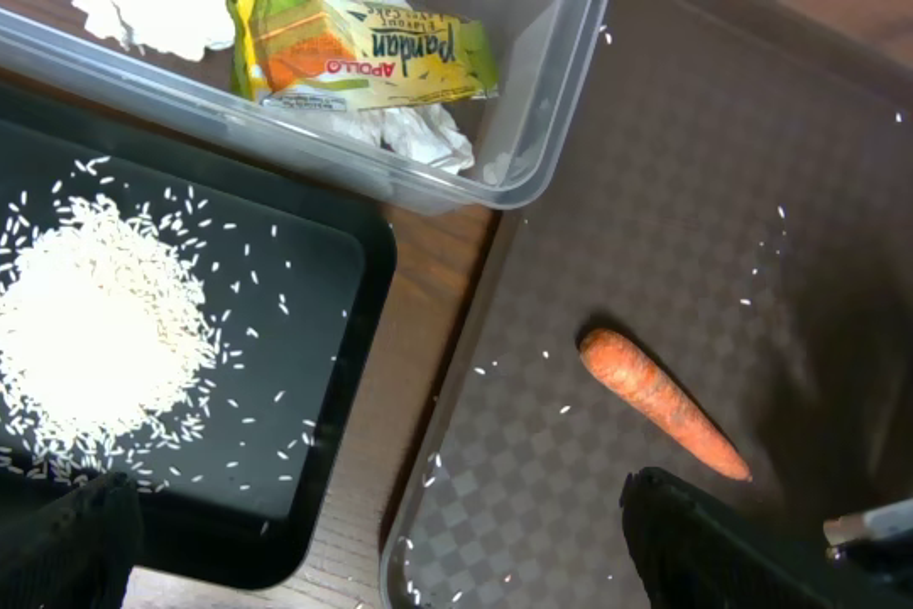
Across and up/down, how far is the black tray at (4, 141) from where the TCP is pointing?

Left by 7 inches, up by 1 inch.

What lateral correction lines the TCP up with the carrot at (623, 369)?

Right by 5 inches.

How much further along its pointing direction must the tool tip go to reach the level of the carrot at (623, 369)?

7 inches.

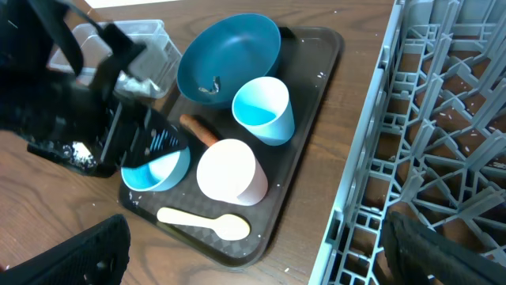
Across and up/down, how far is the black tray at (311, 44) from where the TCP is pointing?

Right by 4 inches, up by 2 inches.

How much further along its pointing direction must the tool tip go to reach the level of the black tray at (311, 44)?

16 inches.

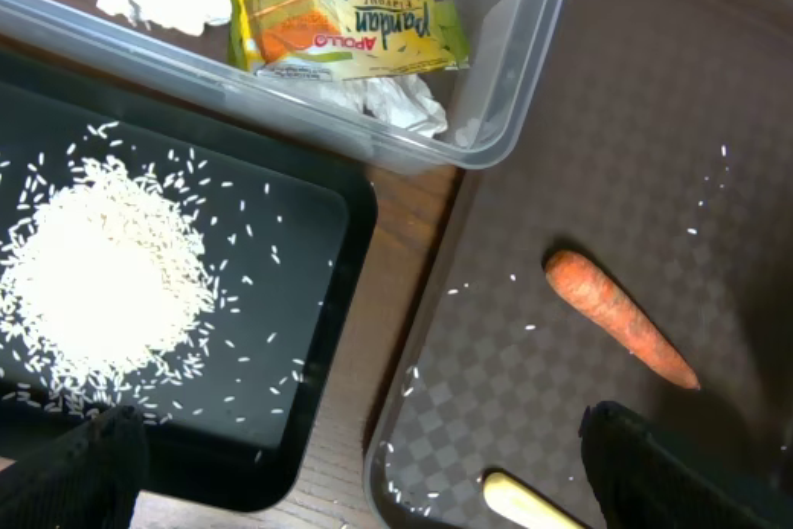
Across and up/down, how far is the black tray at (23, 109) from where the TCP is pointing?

Left by 7 inches, up by 1 inch.

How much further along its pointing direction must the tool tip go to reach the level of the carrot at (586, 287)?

8 inches.

